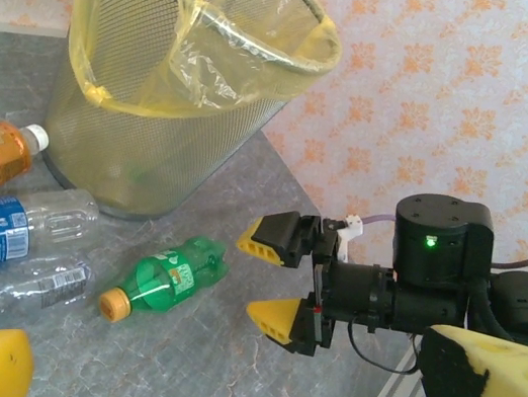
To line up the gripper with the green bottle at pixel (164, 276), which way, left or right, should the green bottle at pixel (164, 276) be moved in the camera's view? Right
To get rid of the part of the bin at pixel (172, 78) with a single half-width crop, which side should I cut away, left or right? Left
